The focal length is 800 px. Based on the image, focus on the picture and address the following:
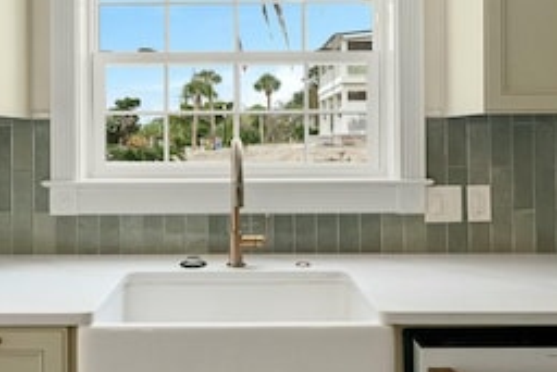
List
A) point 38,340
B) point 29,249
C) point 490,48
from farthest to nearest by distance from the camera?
point 29,249 > point 490,48 > point 38,340

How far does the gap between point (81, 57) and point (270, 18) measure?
62cm

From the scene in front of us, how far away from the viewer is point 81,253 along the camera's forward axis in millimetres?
2491

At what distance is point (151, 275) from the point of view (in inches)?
88.2

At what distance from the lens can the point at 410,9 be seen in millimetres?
2468

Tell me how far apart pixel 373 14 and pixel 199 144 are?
71 centimetres

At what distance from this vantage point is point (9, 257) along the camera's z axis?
2440mm

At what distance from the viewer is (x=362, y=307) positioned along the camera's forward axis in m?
2.05

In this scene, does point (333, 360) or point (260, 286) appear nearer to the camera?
point (333, 360)

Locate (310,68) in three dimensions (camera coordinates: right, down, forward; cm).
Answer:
(10, -39, 262)

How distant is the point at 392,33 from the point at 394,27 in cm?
3

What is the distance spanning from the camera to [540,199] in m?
2.54

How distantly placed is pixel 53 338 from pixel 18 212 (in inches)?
32.8

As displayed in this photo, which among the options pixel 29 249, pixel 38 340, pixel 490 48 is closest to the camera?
pixel 38 340

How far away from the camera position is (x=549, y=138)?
2.53 meters

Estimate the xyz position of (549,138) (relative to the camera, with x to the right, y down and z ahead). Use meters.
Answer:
(0.84, -0.15, 2.53)

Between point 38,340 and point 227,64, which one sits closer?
point 38,340

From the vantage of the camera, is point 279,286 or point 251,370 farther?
point 279,286

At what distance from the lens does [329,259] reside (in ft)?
8.02

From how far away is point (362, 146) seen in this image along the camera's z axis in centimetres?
263

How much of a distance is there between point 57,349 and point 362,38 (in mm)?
1420

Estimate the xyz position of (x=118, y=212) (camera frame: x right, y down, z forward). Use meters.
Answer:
(-0.50, 0.08, 2.47)

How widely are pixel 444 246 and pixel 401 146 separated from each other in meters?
0.34
